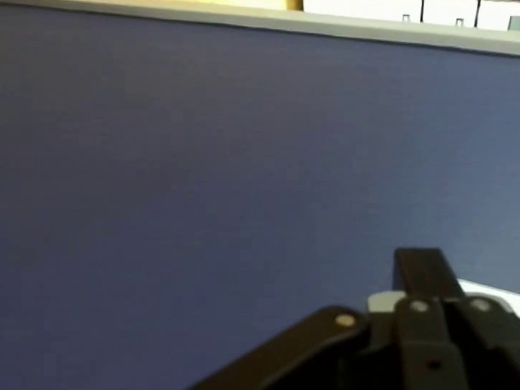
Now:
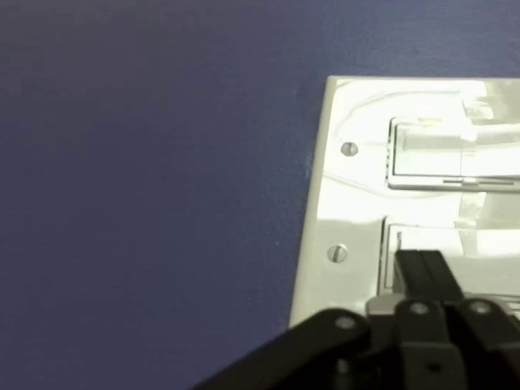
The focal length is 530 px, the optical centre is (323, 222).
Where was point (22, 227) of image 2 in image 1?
[211, 316]
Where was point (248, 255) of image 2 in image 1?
hidden
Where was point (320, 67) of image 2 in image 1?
hidden
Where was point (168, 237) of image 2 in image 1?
hidden
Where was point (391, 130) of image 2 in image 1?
hidden
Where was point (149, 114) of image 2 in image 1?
[297, 264]
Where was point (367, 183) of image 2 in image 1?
hidden
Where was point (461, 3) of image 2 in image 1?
[511, 237]
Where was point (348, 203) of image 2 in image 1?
hidden
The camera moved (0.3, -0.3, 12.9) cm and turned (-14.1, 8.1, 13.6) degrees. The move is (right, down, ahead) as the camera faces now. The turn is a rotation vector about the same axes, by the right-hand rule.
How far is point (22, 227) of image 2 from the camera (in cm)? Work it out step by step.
Match in image 1: (211, 316)
Lens distortion: small
Without the rotation = (211, 316) rotated by (14.1, -8.1, -13.6) degrees = (144, 220)
Disparity in x = 144 - 22 = 122 px
Pixels from centre = 144 - 323 = -179 px
Depth = (focal length * move right - pixels from centre * move ahead) / disparity = (530 * 0.3 - (-179) * 12.9) / 122 = (159 - (-2309.1)) / 122 = 2468.1 / 122 = 20.2 cm
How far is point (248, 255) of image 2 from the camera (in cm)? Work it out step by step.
Match in image 1: hidden, so can't triangulate
Depth by eye: about 19.2 cm
